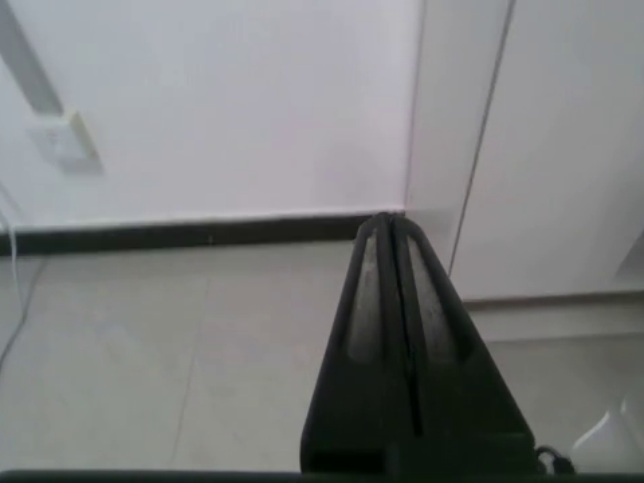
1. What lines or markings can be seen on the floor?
The pale floor has a thin seam line running across it, like the joint between tiles.
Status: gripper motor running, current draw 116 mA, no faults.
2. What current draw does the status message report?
116 mA
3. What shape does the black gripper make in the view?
It narrows from a wide base to a rounded tip, like a tall wedge.
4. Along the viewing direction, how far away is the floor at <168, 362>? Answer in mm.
768 millimeters
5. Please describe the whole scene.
A black gripper points out over a pale floor toward a white wall with a dark baseboard. A white box is mounted on the wall at the left with a grey strip above it, and white panels stand on the right. A thin cable hangs down at the left edge, and part of a white object shows at the lower right.
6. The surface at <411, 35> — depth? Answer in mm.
676 millimeters
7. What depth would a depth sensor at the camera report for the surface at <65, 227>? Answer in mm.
886 millimeters
